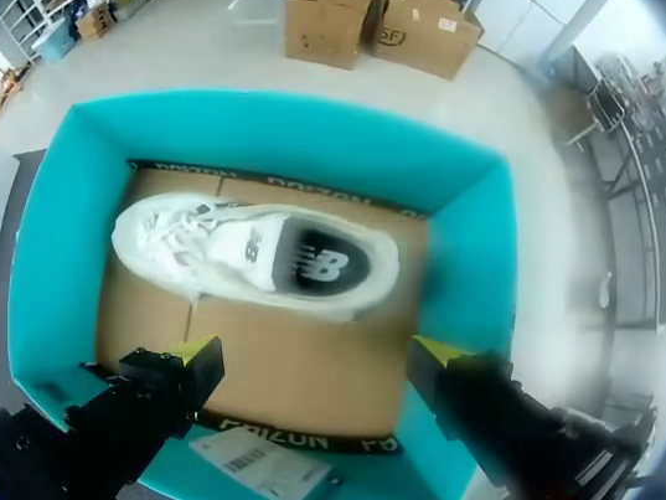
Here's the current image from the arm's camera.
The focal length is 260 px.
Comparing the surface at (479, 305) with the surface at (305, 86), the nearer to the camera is the surface at (479, 305).
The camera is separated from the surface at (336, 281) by 187 mm.
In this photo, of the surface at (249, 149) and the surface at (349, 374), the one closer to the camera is the surface at (249, 149).
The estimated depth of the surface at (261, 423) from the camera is 238 mm.
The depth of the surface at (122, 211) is 252 mm.
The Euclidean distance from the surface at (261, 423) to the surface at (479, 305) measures 252 mm.
